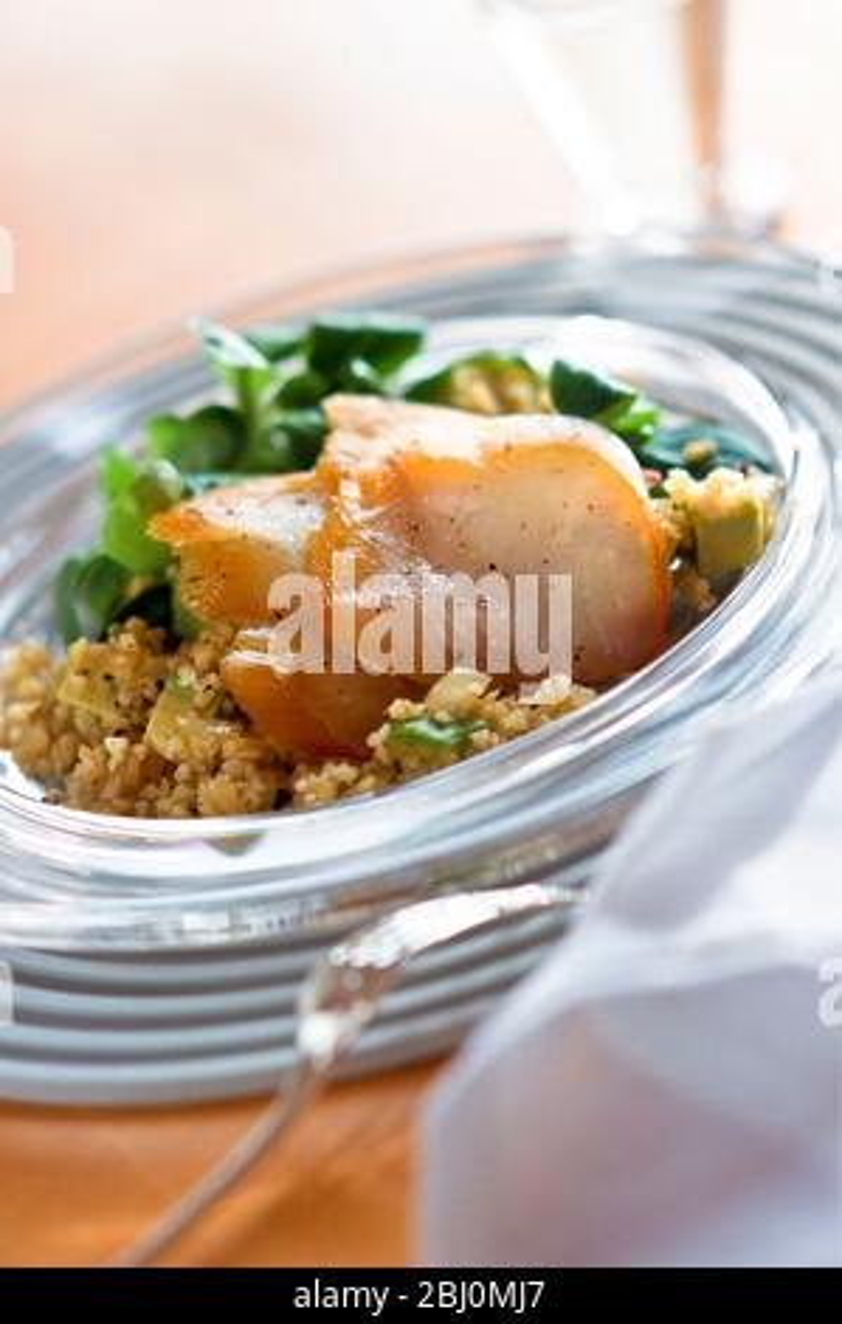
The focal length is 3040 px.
Check if the point at <263, 863> is closer to camera than the green salad leaf at pixel <482, 384>. Answer yes or no.

yes

Check if the silver fork at pixel <342, 1023> is closer to camera than the point at <85, 294>. Answer yes or no.

yes

Check if the point at <629, 204> is closer to camera than the chopped green herb at pixel <432, 733>. Answer yes or no.

no

how far away is the point at <440, 812> from the camera in this shot
I need it in centimetres. Number only.

68.9

Measure how far the chopped green herb at pixel <432, 733> and the green salad leaf at pixel <482, 384> are from each other. I need it in centimetres. Number only.

17.1

Distance, the point at <263, 863> to the silver fork at pixel <342, 1023>? I need it in centimetres. Number only.

6.3

need distance the point at <629, 204> to the point at <440, 812>
I need it in centimetres. Number only.

40.9

